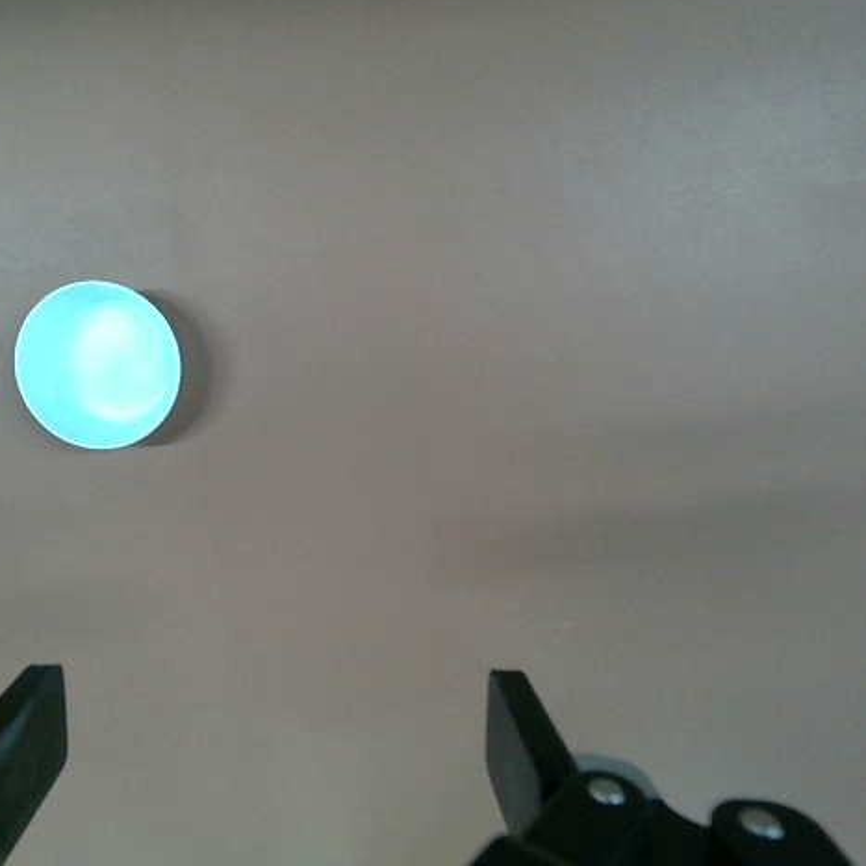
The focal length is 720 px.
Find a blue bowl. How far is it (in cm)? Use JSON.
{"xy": [97, 364], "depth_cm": 54.6}
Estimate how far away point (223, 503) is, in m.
0.56
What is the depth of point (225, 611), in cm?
57.9
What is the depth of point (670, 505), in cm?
55.6
